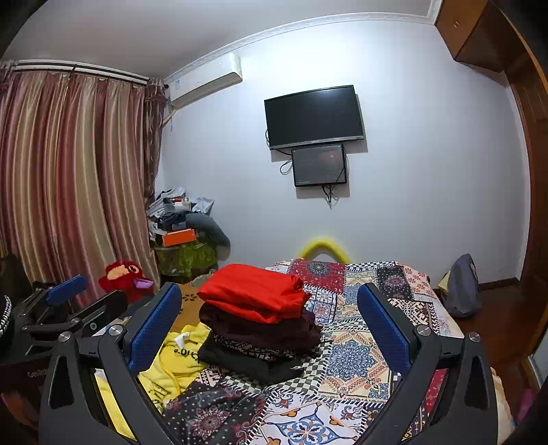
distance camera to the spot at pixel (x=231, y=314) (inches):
17.7
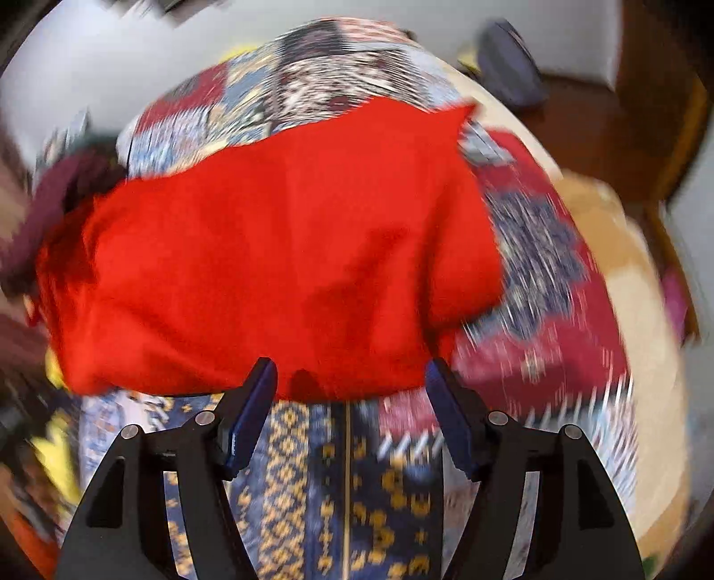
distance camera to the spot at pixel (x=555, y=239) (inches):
5.3
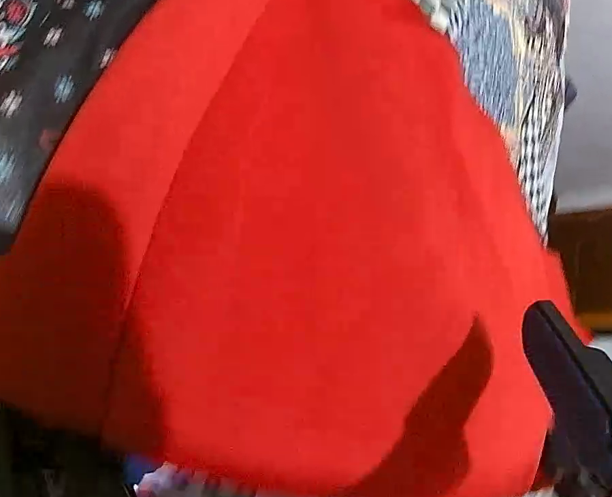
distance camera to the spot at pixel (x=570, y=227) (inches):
74.3
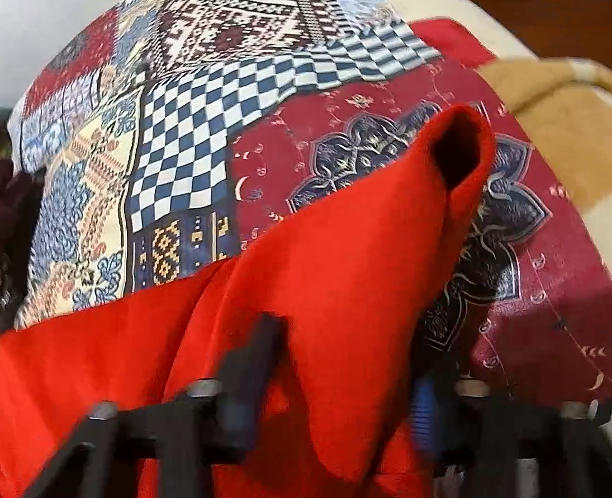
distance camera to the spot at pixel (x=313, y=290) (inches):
4.3
